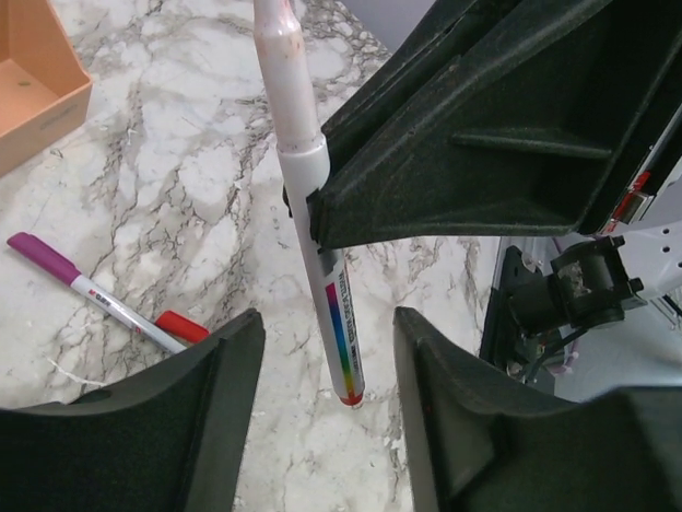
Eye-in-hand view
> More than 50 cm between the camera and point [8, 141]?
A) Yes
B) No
B) No
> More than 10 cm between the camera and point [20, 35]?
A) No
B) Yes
B) Yes
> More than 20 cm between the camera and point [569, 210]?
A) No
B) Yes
A) No
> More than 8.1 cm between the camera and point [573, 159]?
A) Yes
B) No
A) Yes
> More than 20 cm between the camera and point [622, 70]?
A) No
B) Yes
A) No
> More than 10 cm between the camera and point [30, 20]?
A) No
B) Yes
B) Yes
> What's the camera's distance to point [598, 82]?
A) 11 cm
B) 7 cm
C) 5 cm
A) 11 cm
